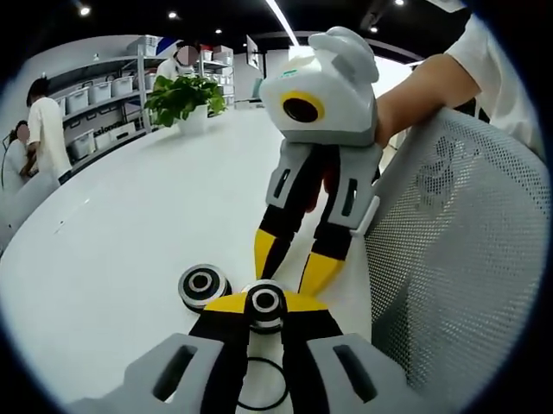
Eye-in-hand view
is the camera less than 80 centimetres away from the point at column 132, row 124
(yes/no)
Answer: no
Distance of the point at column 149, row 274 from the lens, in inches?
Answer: Somewhere near 6.0 inches.
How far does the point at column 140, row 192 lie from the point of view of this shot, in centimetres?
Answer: It's about 29.5 centimetres away.
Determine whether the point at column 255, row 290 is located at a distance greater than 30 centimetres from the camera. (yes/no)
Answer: no
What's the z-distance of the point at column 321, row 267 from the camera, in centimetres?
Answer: Approximately 11.8 centimetres.
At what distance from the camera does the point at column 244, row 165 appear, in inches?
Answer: Looks like 14.6 inches.
